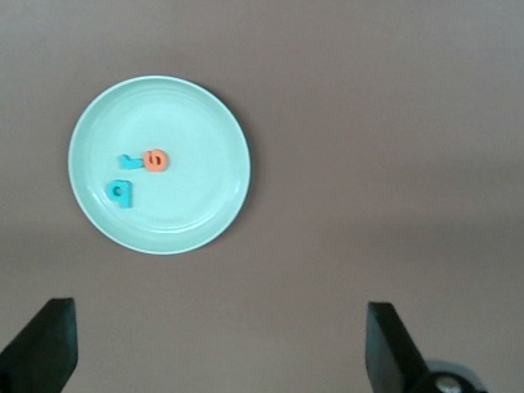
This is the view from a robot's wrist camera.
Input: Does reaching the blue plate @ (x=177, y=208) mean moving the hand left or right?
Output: left
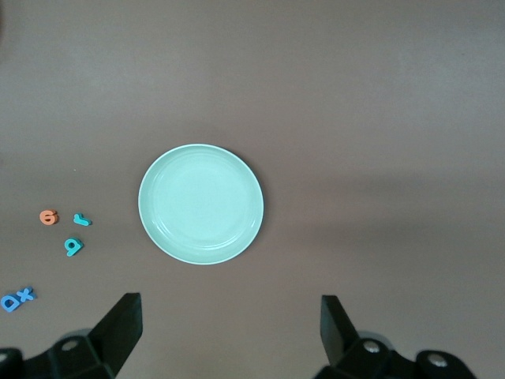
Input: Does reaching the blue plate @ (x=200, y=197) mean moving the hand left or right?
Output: left
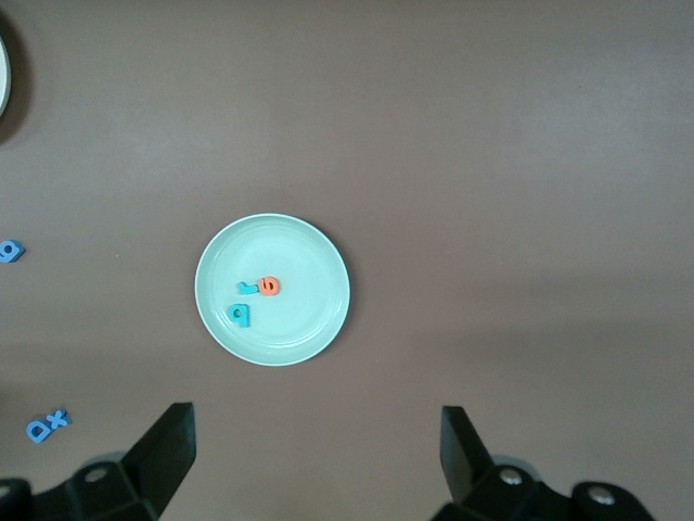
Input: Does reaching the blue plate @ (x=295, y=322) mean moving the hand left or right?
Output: left
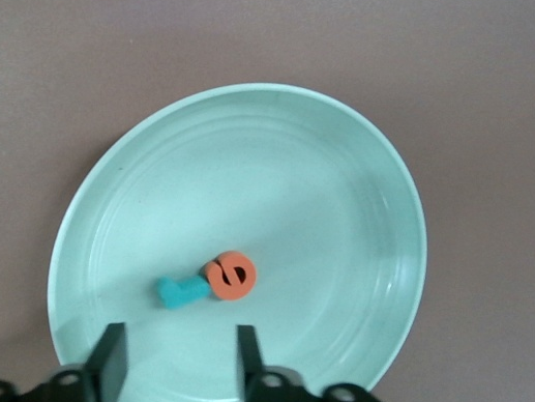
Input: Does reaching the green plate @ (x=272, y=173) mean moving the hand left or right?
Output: right
